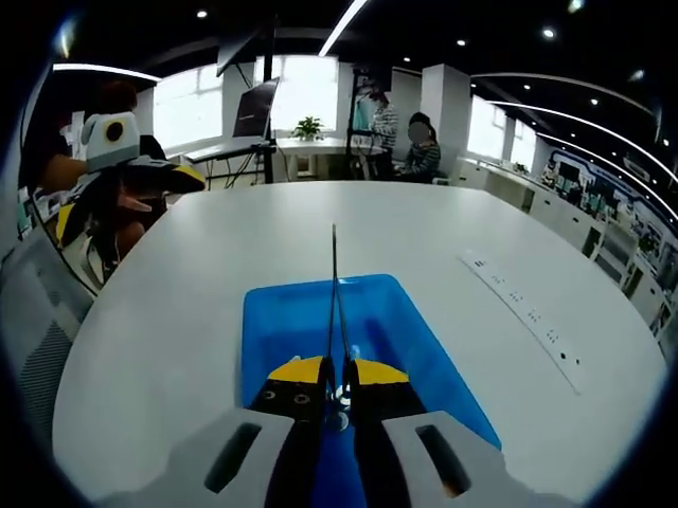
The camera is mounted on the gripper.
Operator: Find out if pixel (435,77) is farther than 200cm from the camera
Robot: yes
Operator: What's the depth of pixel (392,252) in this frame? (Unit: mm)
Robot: I'd say 319mm.
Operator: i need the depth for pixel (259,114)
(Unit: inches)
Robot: It's 24.9in away.
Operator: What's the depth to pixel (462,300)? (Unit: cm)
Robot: Maybe 23.6cm.
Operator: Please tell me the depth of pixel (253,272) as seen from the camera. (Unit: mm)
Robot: Depth: 261mm.
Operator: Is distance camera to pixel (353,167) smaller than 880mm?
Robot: no
